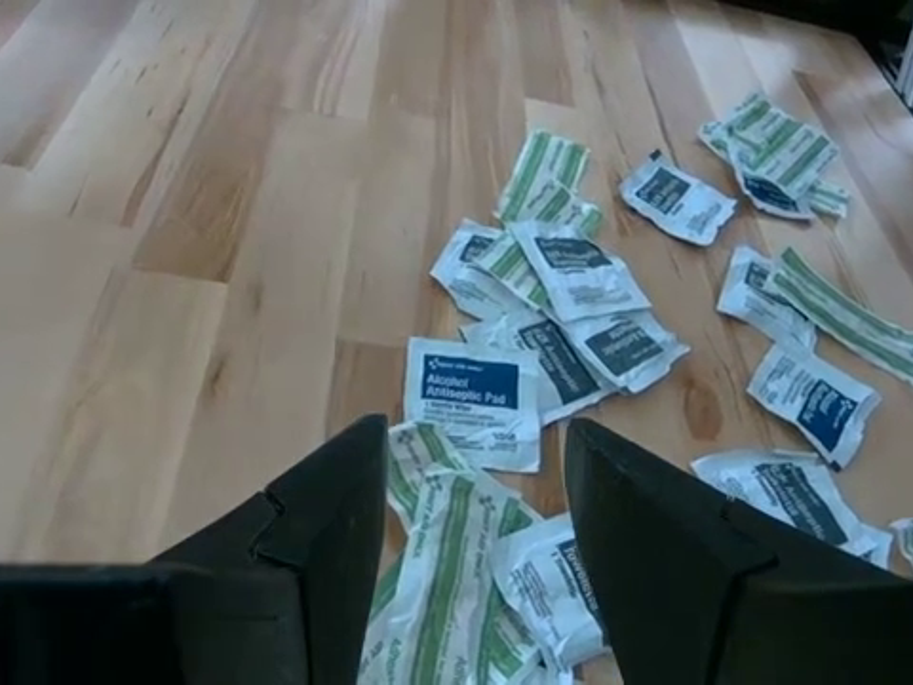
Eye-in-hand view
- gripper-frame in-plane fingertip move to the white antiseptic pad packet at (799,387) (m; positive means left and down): -0.154, 0.054
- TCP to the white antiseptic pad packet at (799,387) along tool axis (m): 0.154
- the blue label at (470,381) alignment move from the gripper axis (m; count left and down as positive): -0.005, 0.038
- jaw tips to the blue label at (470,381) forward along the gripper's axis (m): 0.122
